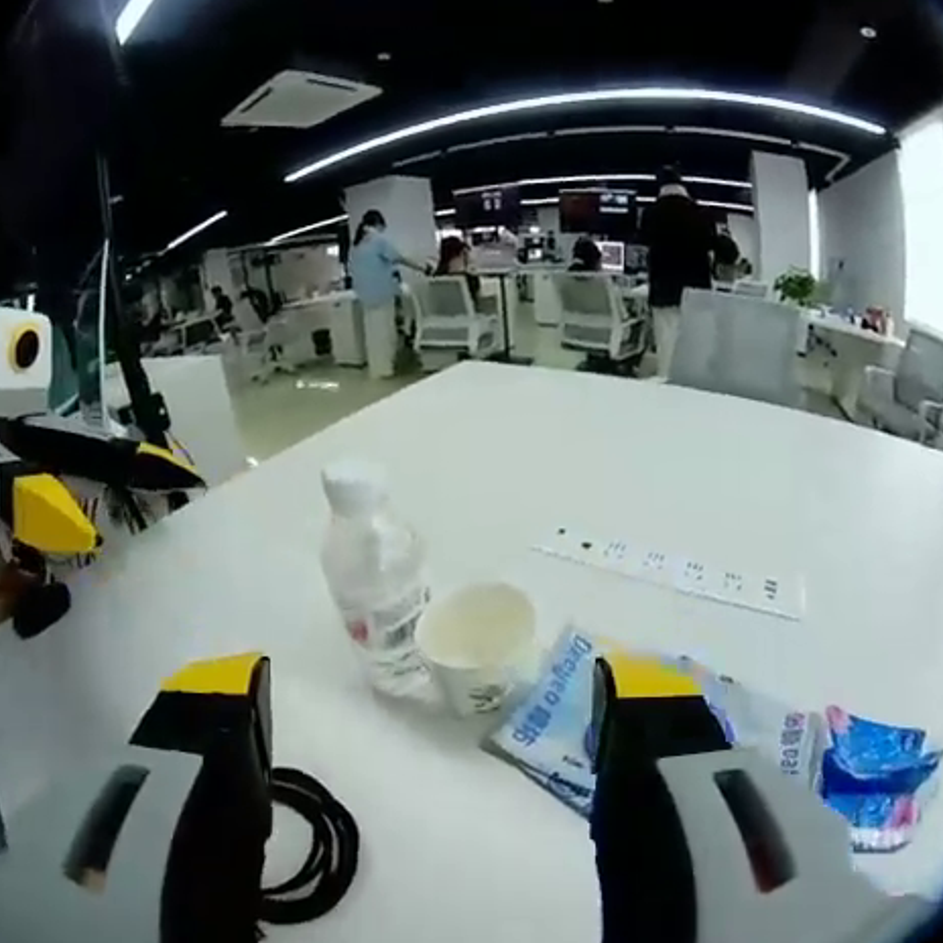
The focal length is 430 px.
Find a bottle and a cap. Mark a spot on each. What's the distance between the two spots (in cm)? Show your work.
Bottle: at (370, 557), depth ≈ 22.3 cm
Cap: at (352, 482), depth ≈ 20.9 cm
Gap in the image plane ≈ 4.1 cm
Depth gap = 22.3 − 20.9 = 1.4 cm
Total distance = √(gap in the image plane² + depth gap²) = √(4.1² + 1.4²) = 4.3 cm
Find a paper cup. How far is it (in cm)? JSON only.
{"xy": [474, 635], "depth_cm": 23.3}
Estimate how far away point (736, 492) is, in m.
0.430
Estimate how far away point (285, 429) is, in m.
2.939
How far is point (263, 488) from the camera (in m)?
0.588
